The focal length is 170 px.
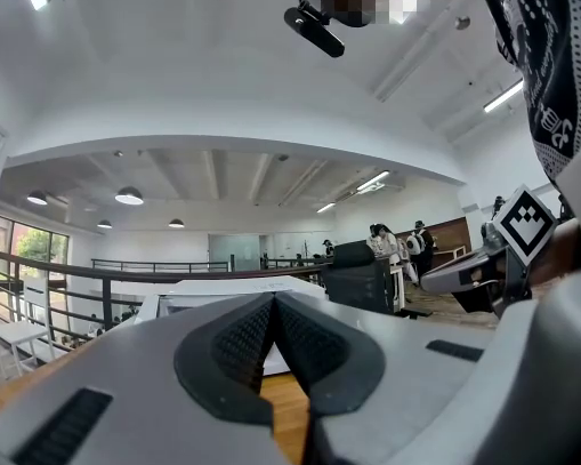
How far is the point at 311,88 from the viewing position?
70.18 inches

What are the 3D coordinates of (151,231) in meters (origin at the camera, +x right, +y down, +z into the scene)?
(-4.260, 0.070, 4.360)

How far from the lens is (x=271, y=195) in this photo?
5846 mm

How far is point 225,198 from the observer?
5.46 m

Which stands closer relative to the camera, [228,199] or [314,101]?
[314,101]

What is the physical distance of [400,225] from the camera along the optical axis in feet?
14.77

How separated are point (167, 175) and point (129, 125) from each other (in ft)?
11.06

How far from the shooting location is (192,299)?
36.1cm

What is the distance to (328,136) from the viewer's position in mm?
1688

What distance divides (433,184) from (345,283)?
455.2 centimetres

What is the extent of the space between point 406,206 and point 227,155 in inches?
198.31

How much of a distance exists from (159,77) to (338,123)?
7.111 feet

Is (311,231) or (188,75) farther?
(311,231)

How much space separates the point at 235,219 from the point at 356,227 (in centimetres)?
395.7

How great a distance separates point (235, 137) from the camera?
131.9 centimetres

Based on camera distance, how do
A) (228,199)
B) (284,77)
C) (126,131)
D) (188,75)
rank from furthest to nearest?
(228,199) > (284,77) > (188,75) > (126,131)

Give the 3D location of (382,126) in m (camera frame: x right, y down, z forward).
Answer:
(1.401, -1.514, 2.122)

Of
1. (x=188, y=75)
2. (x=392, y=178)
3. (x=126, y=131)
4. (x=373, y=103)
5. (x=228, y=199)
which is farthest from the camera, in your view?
(x=228, y=199)

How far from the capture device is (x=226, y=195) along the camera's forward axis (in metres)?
5.48

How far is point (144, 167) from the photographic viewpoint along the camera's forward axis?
3202 mm

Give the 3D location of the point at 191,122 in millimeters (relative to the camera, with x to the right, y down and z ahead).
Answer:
(-873, -963, 1192)

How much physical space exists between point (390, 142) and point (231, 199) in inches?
191.99
